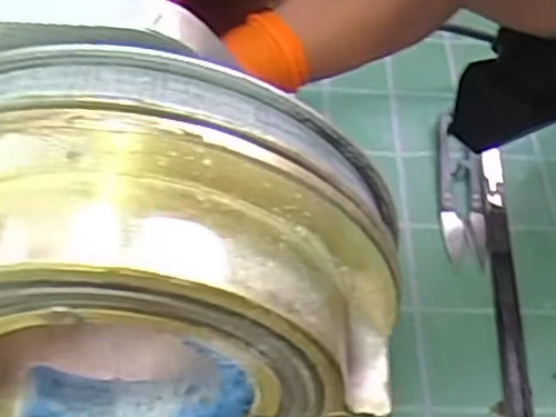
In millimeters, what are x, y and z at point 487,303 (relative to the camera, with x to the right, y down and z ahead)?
(97, 44, 349)

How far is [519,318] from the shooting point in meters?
0.341

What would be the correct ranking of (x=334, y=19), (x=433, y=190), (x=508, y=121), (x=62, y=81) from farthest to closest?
(x=433, y=190)
(x=508, y=121)
(x=334, y=19)
(x=62, y=81)

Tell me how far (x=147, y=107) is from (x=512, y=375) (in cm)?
24.6

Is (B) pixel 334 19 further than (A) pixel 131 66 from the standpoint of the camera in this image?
Yes

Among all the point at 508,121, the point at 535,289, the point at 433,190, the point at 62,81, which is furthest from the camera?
the point at 433,190

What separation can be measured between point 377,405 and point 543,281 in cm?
21.0

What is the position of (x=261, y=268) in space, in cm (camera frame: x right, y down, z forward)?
(-0.3, 1.1, 13.9)

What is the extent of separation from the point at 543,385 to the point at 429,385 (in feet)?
0.161

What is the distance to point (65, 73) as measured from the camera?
5.46 inches

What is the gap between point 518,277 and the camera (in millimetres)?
353

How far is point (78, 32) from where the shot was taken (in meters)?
0.142

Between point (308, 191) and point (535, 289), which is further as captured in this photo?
point (535, 289)

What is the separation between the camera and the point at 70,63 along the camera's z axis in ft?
0.461

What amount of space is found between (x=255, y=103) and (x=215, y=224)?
0.025m

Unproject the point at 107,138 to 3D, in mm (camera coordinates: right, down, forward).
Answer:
(-30, -12, 132)

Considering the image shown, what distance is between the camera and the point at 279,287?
5.50 inches

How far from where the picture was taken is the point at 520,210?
37.8cm

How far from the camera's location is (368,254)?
15.5 cm

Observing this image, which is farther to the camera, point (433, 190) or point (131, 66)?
point (433, 190)

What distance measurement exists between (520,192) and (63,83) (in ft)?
0.970

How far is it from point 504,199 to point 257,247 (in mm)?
269

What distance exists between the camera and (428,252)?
368 mm
